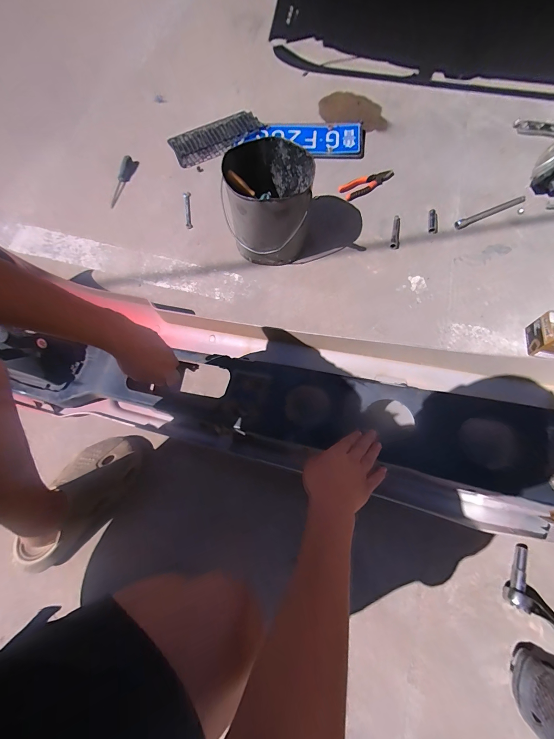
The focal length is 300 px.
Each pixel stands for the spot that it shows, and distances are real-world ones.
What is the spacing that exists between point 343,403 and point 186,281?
59.8 centimetres

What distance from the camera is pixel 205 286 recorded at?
0.875m

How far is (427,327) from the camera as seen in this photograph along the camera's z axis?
2.619 ft

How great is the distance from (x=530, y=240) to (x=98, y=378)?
4.039 ft

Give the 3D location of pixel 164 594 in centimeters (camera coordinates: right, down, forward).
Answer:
(-11.6, 23.3, 31.6)

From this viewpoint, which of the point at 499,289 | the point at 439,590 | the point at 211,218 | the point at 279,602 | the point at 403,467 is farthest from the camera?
the point at 211,218

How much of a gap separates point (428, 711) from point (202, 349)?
808 mm

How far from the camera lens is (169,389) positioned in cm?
75.3

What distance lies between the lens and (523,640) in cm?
55.3

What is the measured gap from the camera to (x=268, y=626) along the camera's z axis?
10.47 inches

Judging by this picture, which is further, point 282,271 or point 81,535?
point 282,271

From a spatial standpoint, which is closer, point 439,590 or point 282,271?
point 439,590

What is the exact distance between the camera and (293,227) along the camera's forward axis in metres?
0.760

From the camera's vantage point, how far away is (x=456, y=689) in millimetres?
532

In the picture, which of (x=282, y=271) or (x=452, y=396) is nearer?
(x=452, y=396)

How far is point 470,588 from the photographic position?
0.588 m

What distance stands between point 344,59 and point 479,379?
4.545 ft

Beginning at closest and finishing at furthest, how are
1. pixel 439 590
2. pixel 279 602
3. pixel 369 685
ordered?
pixel 279 602
pixel 369 685
pixel 439 590

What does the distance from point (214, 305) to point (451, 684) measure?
3.065ft

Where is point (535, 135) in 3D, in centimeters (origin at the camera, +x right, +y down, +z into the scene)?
(86.3, -78.1, 101.6)

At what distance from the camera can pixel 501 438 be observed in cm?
47.1

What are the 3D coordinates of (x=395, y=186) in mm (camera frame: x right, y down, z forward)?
(376, -582, 970)

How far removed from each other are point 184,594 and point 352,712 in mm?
466
